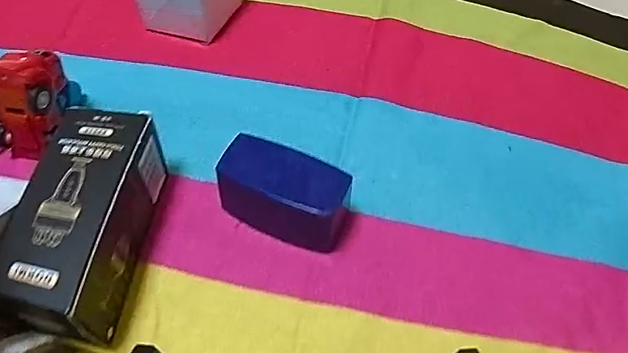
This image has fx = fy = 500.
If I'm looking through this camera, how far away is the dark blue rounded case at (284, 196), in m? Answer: 0.177 meters
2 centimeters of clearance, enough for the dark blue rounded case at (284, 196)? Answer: no
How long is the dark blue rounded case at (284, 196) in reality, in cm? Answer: 5.1 centimeters
